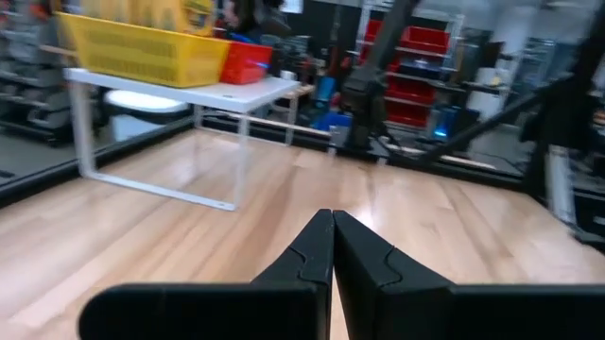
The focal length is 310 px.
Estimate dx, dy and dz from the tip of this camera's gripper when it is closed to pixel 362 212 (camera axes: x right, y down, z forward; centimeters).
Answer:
(7.1, 3.8, 32.5)

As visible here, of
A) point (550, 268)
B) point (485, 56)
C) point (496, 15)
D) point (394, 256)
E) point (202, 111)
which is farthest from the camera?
point (496, 15)

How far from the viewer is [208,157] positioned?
53.8 cm

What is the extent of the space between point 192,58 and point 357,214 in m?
0.28

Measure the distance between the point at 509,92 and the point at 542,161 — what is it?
362.5cm

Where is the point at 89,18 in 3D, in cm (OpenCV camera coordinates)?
(-22.4, -16.0, 31.4)

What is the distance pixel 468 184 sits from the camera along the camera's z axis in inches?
24.53

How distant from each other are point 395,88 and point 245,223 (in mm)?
3744

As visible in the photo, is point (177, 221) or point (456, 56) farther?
point (456, 56)

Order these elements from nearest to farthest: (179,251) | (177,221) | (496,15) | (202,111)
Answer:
1. (179,251)
2. (177,221)
3. (202,111)
4. (496,15)

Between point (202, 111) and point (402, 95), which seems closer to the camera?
point (202, 111)

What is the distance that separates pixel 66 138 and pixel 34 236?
8.920 feet

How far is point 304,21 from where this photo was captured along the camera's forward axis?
12.209 ft

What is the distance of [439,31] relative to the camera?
357.0 cm

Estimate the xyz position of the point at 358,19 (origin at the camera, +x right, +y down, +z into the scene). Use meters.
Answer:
(0.643, -1.838, 3.649)

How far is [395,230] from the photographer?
15.76 inches

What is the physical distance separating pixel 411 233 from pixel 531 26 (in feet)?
15.40

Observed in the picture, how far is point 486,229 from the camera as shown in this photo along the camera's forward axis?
17.55 inches

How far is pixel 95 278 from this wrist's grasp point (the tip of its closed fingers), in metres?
0.24

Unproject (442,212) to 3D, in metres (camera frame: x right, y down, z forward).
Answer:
(0.215, 0.063, 0.477)

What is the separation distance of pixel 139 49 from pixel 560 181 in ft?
2.30

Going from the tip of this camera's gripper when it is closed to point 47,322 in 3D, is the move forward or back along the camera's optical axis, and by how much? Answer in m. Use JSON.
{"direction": "forward", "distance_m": 0.099}

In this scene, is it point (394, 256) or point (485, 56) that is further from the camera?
point (485, 56)

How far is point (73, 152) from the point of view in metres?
2.31

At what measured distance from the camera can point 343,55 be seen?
376.4cm

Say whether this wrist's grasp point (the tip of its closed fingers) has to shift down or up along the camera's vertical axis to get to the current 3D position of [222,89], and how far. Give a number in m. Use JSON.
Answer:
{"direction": "up", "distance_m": 0.125}

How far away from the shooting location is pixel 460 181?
0.63 metres
